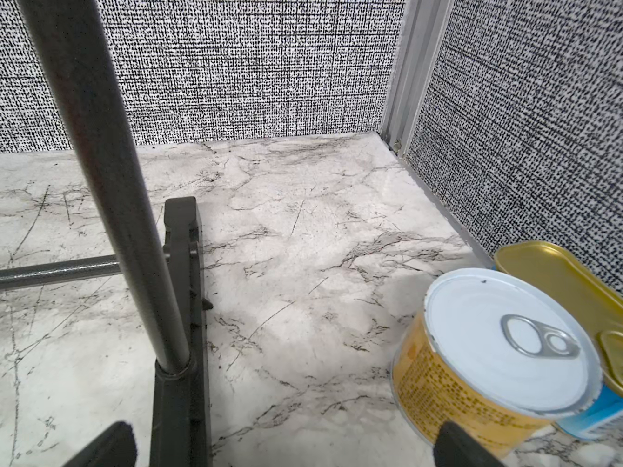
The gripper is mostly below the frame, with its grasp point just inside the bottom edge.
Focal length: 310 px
Question: Depth reading at the yellow can at [497, 367]?
(A) 136 millimetres (B) 35 millimetres (C) 70 millimetres
Answer: A

Question: Lateral shift needed to align the end effector with the yellow can at [497, 367]?
(A) right: 91 millimetres (B) left: 91 millimetres
Answer: A

